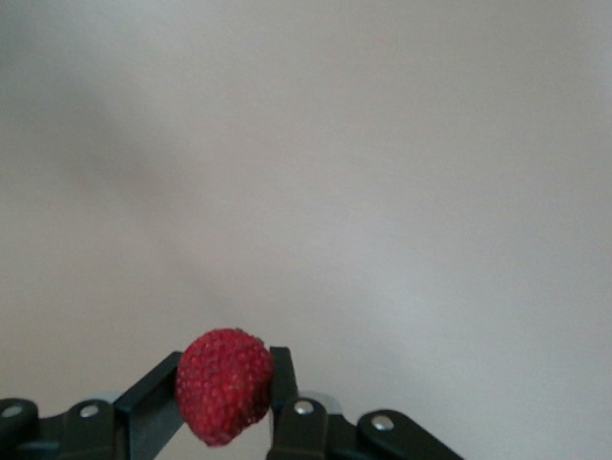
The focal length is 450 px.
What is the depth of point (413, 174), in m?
0.304
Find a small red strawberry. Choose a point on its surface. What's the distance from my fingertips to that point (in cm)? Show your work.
Where the fingertips would meet: pixel (226, 389), depth ≈ 16.4 cm
Small red strawberry: pixel (223, 372), depth ≈ 13.2 cm
Forward = object depth − fingertip depth = 13.2 − 16.4 = -3.2 cm
Right of the fingertips ≈ 0.1 cm
Down from the fingertips ≈ -1.7 cm
Total distance = √(forward² + right² + down²) = √((-3.2)² + 0.1² + (-1.7)²) = 3.6 cm
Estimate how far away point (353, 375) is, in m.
0.325
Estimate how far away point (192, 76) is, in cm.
28.5
